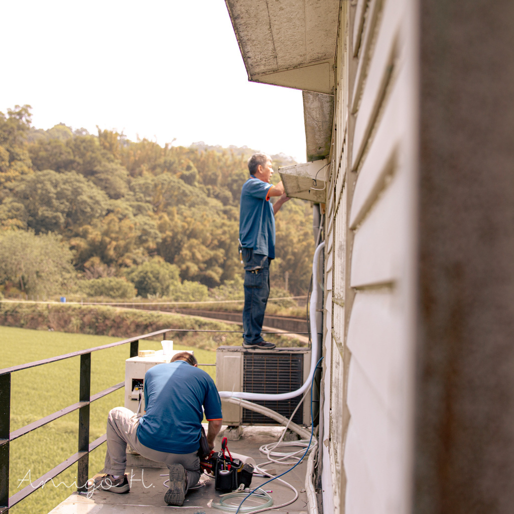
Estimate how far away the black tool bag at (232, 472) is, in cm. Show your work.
Edges: (212, 469), (254, 469)
Actual size: about 26.5 cm
Apparent size = 254 - 212 = 42 px
Focal length: about 420 px
Depth = focal length * actual size / apparent size = 420 * 26.5 / 42 = 265.0 cm
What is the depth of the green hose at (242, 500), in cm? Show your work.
Edges: (214, 508), (269, 494)
Actual size: about 33.2 cm
Apparent size = sqrt((269 - 214)^2 + (508 - 494)^2) = 57 px
Depth = focal length * actual size / apparent size = 420 * 33.2 / 57 = 244.6 cm
